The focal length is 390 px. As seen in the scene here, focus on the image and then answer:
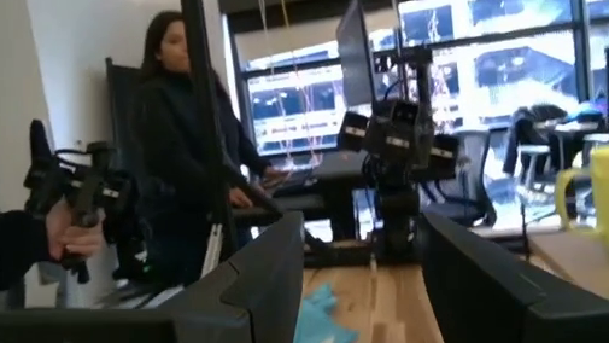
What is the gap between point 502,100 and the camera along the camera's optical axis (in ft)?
11.92

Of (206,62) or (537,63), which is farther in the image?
(537,63)

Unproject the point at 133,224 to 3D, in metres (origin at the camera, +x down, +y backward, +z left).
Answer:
(0.117, -0.904, 0.383)

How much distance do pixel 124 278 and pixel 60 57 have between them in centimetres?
275.5

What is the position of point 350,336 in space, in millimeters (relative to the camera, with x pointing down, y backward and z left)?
(228, -543, -64)

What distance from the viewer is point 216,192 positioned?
0.84 metres

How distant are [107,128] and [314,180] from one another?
265.0cm

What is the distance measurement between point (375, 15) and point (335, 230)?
3.19m

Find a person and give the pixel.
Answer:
[183, 172]

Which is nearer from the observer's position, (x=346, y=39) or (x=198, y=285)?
(x=198, y=285)

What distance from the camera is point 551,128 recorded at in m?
2.73

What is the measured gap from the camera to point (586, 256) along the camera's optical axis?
0.34 meters

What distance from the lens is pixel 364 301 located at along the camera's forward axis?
0.65 m

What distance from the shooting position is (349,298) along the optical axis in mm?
664

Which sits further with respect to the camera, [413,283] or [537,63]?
[537,63]

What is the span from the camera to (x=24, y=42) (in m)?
2.84

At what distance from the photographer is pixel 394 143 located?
60.5 cm

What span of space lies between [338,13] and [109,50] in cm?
214.4
